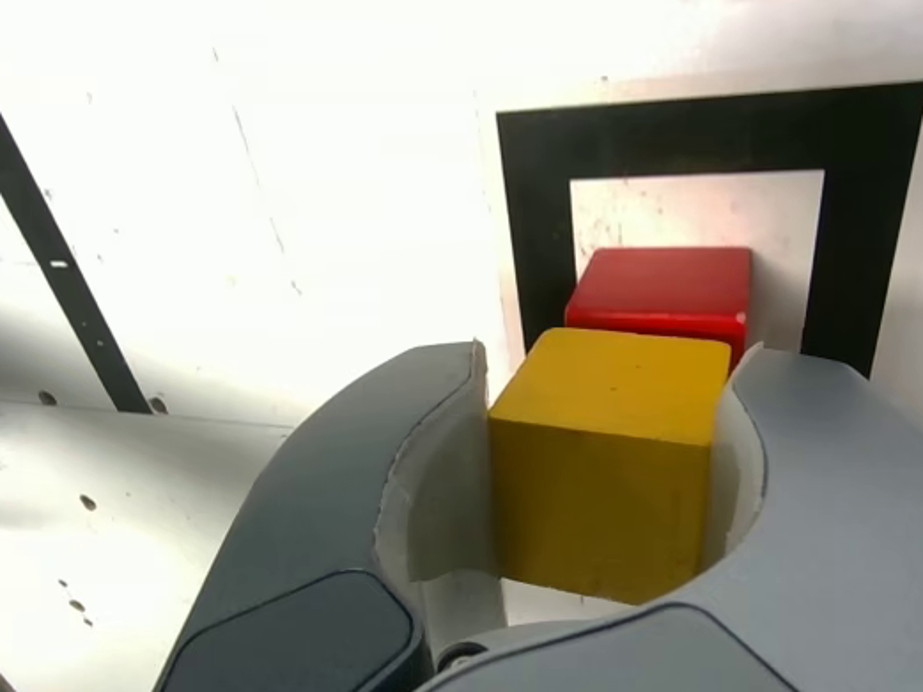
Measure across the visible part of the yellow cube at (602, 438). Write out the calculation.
Actual size: about 5.1 cm
Endpoints: (579, 591), (618, 332)
Size in pixels = sqrt((618 - 579)^2 + (591 - 332)^2) = 262 px
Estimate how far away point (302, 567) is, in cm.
7.6
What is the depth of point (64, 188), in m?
0.24
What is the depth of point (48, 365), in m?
0.30
